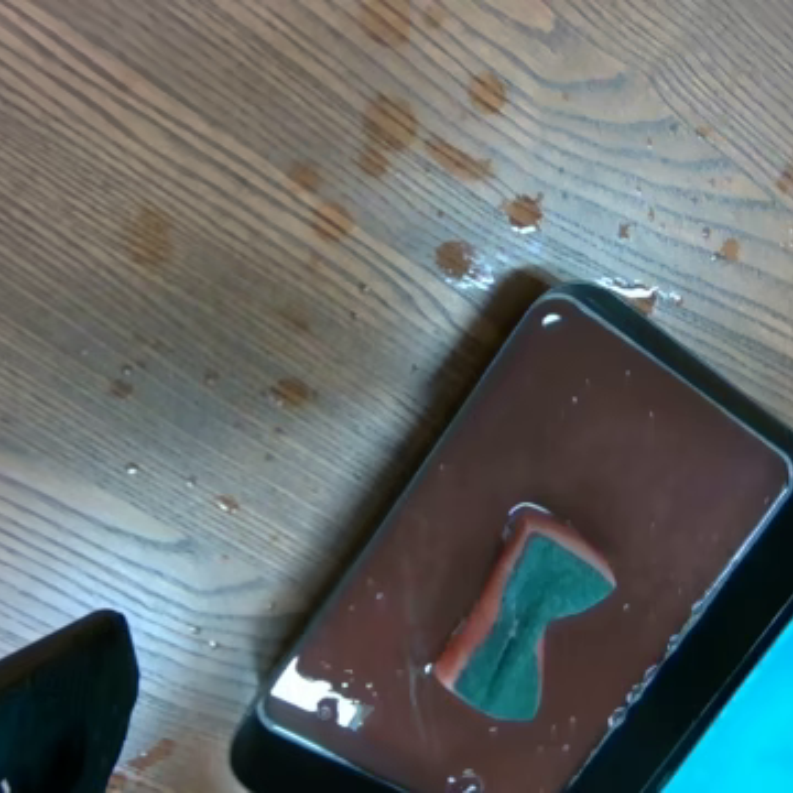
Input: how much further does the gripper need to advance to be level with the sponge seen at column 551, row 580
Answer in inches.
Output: 7.4in
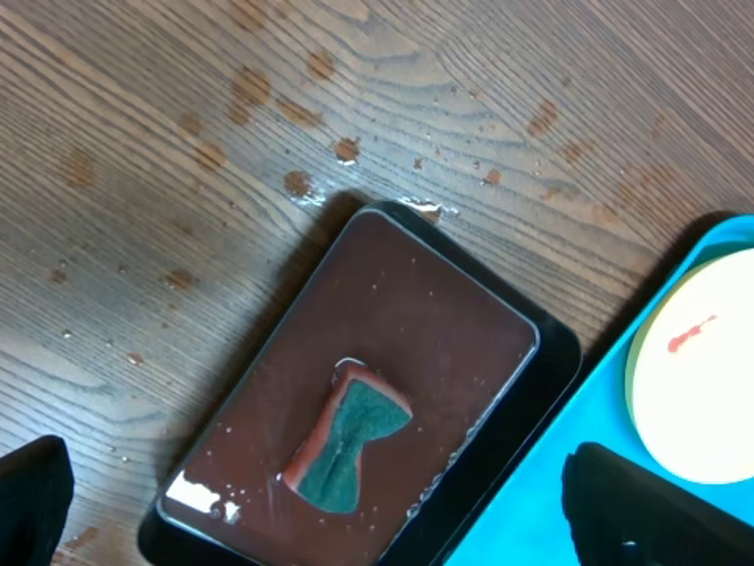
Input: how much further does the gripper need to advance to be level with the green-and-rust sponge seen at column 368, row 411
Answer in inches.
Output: 7.5in
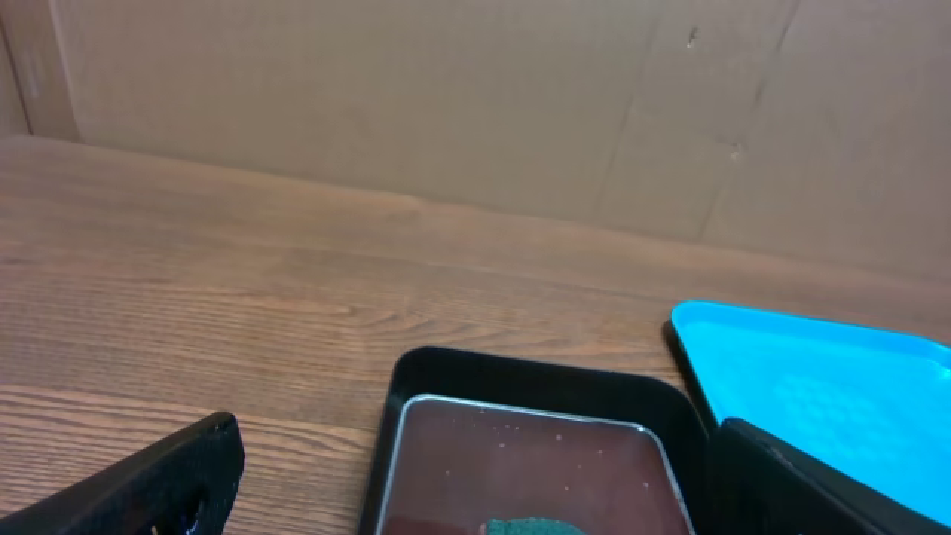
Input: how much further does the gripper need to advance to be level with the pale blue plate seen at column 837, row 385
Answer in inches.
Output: 9.9in
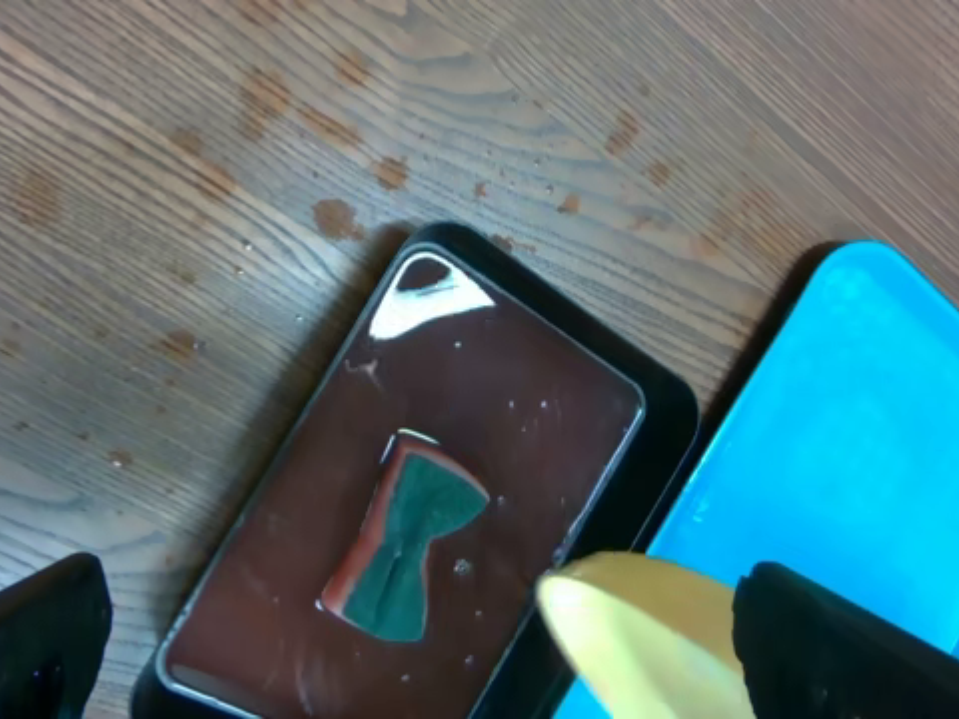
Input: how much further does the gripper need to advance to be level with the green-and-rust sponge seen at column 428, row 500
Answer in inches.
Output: 7.3in
